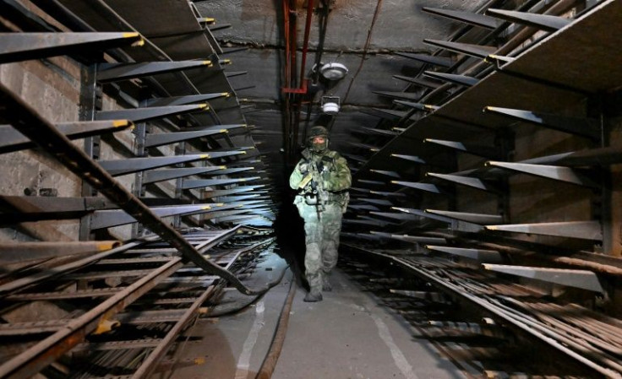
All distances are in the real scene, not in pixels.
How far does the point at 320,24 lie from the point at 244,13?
0.75 m

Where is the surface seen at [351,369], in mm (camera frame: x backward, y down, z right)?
(-2268, 1196, 267)

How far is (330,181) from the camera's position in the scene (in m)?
4.36

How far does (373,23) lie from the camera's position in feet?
11.1

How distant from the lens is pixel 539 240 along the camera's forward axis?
2455mm

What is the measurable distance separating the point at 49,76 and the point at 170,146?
213cm

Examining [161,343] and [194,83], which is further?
[194,83]

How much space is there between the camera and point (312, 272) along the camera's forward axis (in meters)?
4.00

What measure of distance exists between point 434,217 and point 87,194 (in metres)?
2.90

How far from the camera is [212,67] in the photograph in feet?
10.1

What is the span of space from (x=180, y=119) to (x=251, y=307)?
7.72 feet

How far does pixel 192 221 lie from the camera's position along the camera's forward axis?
453cm

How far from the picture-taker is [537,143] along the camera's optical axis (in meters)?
2.52

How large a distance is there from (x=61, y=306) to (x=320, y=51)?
3.28 meters

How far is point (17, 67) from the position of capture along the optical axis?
1838 millimetres

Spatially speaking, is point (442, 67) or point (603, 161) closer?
point (603, 161)

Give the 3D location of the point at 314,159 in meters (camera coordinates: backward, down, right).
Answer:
(-4.50, -0.40, 0.05)

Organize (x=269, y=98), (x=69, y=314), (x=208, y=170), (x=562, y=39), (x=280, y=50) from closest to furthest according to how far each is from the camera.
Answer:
1. (x=562, y=39)
2. (x=69, y=314)
3. (x=208, y=170)
4. (x=280, y=50)
5. (x=269, y=98)

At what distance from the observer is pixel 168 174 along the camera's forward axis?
330cm

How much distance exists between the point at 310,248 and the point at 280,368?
1901 millimetres

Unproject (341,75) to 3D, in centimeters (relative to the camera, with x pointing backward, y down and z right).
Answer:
(-405, -136, 36)

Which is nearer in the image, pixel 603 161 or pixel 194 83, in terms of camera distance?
pixel 603 161

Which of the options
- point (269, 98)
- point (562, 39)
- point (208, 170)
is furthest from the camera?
point (269, 98)
